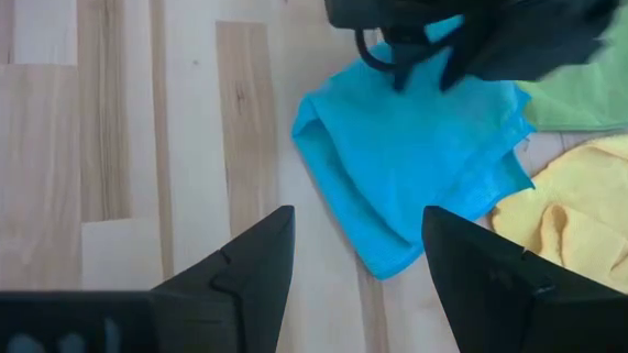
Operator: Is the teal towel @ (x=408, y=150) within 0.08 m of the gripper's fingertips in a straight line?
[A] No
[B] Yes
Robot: [A]
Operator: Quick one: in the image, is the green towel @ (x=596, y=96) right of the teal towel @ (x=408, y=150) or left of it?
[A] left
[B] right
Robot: [B]
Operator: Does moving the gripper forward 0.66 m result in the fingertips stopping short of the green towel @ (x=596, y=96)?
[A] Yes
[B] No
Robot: [B]
